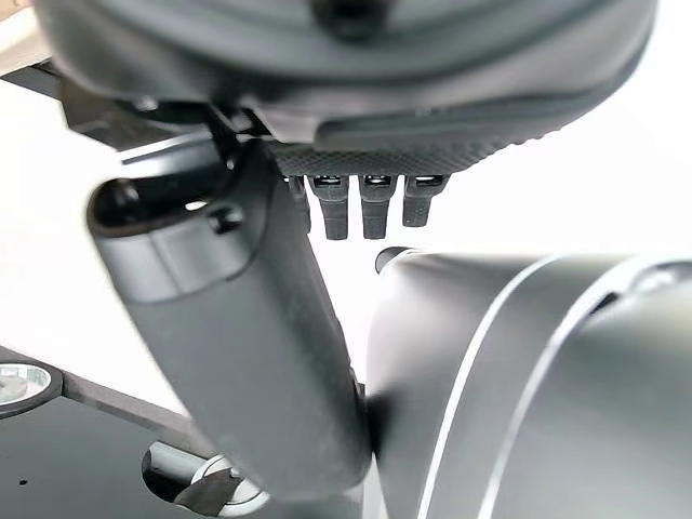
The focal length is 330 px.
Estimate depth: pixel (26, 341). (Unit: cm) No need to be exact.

about 69 centimeters

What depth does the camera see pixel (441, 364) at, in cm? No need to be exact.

about 7 centimeters

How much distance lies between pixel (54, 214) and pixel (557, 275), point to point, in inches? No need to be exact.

about 33 inches

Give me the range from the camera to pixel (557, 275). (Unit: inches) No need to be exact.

about 3 inches

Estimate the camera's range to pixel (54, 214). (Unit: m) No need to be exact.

about 0.64 meters

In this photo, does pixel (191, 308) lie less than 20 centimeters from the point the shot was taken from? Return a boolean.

true

